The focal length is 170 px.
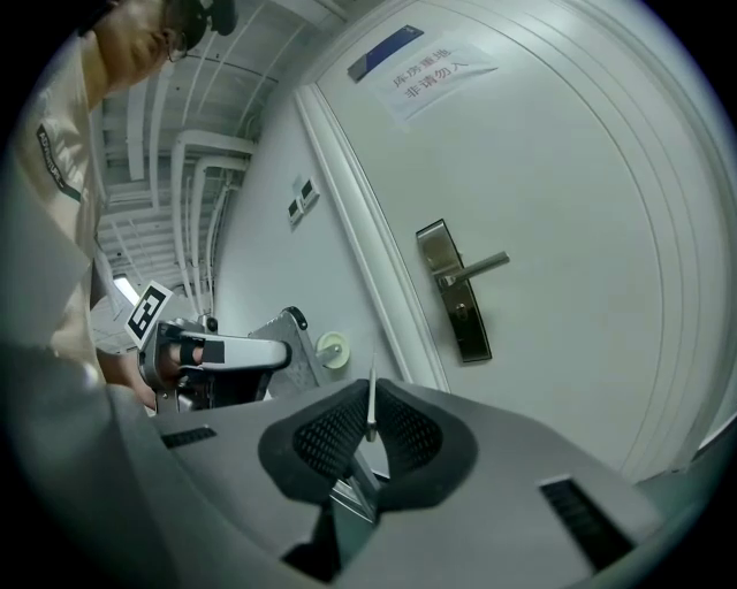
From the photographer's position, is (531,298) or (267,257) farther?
(267,257)

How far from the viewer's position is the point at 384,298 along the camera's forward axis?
45.3 centimetres

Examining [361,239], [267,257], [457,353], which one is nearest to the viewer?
[457,353]

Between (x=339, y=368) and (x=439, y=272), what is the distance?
541 mm

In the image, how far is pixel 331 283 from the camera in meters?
0.595

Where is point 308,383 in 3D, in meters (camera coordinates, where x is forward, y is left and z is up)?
(0.450, 0.183, -0.252)

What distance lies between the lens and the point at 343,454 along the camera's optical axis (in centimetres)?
7.2

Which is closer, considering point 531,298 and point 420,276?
point 531,298

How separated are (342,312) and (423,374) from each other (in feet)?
1.060

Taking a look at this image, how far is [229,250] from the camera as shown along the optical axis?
1467mm

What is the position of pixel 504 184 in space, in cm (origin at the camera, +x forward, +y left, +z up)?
(25.8, -26.1, 21.9)

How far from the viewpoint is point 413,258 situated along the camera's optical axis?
40.8cm

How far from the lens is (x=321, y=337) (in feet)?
1.780

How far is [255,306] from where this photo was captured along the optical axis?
118.6 centimetres

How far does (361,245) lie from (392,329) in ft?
0.792

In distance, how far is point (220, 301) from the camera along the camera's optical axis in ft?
8.290

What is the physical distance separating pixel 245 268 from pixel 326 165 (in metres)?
1.122
